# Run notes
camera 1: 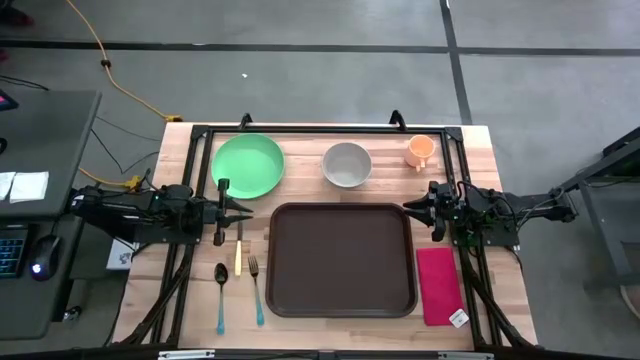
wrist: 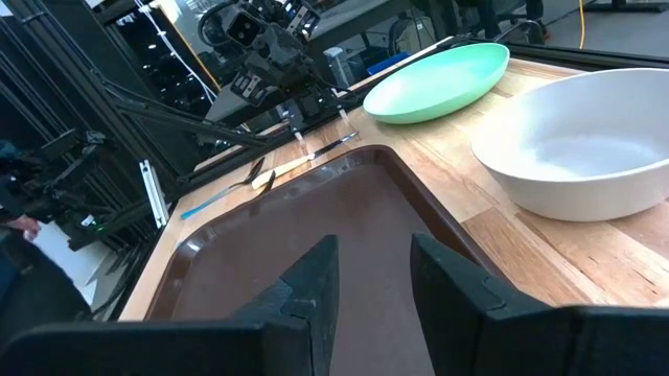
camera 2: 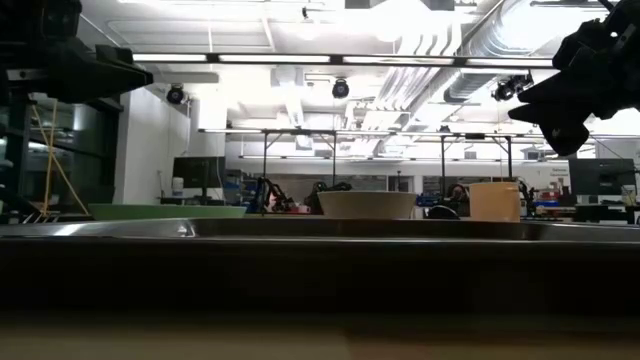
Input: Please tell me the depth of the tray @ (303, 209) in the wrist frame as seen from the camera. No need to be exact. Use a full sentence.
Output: The distance from the camera to the tray @ (303, 209) in the wrist frame comes out to 48 centimeters.
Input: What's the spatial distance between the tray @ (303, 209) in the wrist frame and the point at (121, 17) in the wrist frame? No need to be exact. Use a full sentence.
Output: Measured in 3D, the distance from the tray @ (303, 209) in the wrist frame to the point at (121, 17) in the wrist frame is 380 centimeters.
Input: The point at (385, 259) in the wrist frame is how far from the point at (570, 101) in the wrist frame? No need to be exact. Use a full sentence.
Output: The point at (385, 259) in the wrist frame lies at a distance from the point at (570, 101) in the wrist frame of about 25 centimeters.
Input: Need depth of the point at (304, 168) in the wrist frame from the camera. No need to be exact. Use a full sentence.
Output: The camera is separated from the point at (304, 168) in the wrist frame by 60 centimeters.
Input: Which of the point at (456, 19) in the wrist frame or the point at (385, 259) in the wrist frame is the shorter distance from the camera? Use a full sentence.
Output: Of the point at (456, 19) in the wrist frame and the point at (385, 259) in the wrist frame, nearest the camera position is the point at (385, 259) in the wrist frame.
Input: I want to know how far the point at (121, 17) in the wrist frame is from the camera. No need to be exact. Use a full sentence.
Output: In camera coordinates, the point at (121, 17) in the wrist frame has a depth of 321 centimeters.
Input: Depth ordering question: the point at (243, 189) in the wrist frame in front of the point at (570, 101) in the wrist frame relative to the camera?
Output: nope
